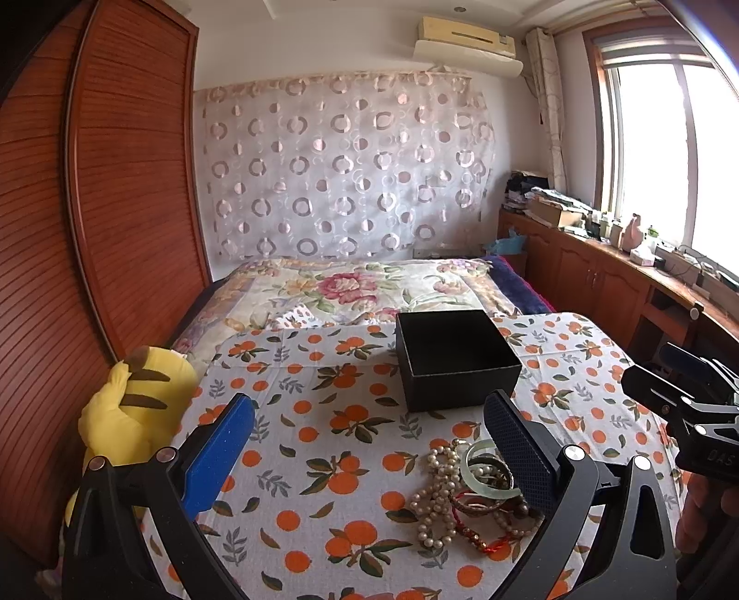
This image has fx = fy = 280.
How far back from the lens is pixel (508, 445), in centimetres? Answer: Approximately 8.4 centimetres
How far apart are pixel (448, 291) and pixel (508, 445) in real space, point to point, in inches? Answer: Approximately 46.0 inches
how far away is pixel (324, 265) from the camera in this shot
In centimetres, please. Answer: Approximately 147.6 centimetres
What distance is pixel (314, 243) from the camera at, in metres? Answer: Approximately 2.144 metres
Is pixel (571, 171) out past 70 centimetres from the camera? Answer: Yes
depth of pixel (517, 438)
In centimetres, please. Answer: Approximately 7.9 centimetres
